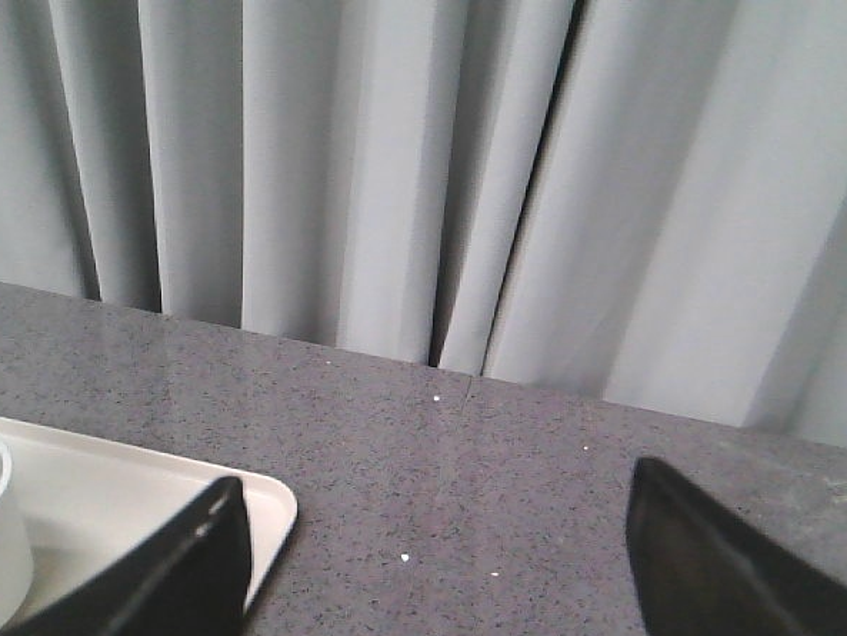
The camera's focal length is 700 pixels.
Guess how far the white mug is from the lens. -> 36.5 centimeters
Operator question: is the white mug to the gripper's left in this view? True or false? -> true
